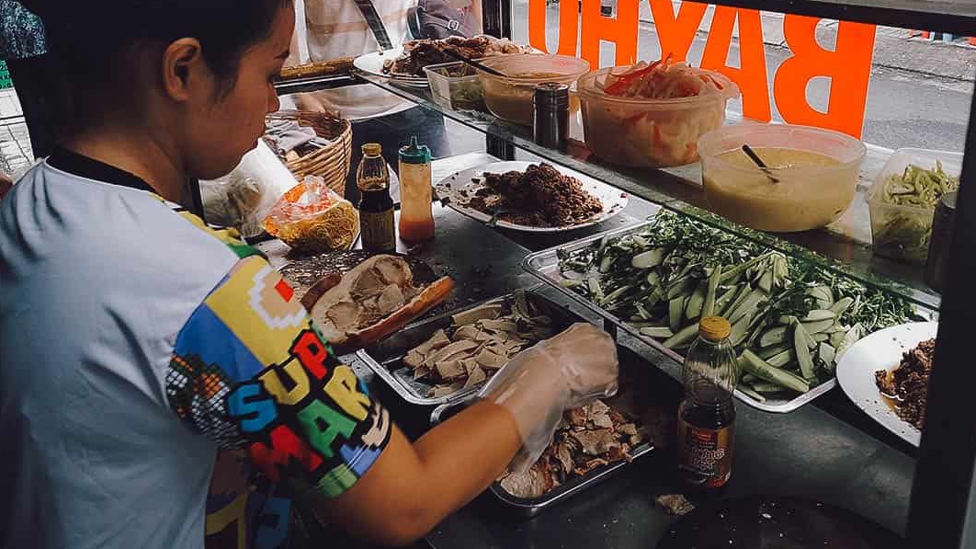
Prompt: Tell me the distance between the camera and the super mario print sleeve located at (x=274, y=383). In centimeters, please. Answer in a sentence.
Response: The super mario print sleeve located at (x=274, y=383) lies at roughly 68.5 cm from the camera.

